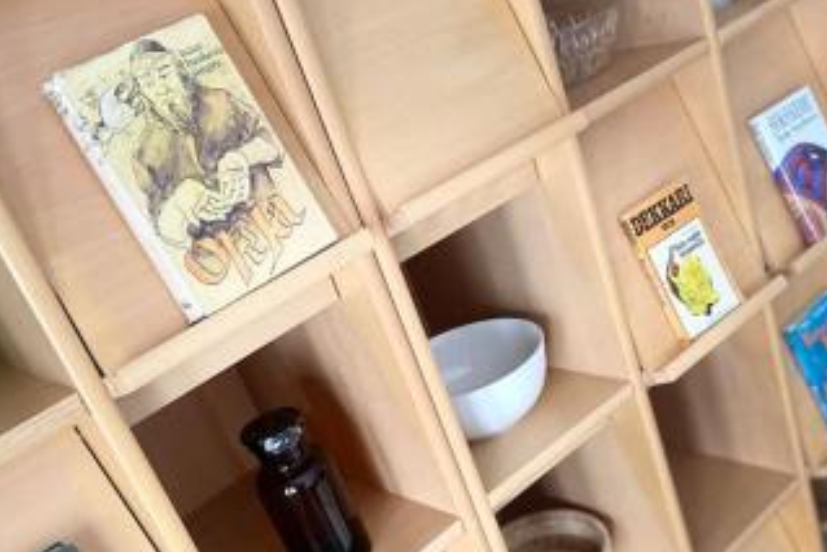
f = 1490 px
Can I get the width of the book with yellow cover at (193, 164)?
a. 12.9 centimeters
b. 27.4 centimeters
a
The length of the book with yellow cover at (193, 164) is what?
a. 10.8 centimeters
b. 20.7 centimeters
b
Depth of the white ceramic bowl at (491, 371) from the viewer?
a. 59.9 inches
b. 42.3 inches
a
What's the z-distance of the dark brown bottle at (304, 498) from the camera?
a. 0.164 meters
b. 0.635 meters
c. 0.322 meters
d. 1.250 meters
d
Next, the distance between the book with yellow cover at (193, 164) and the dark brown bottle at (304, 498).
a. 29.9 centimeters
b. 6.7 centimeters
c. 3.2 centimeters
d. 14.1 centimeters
a
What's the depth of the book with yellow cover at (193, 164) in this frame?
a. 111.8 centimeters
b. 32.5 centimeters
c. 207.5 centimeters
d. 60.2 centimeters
a
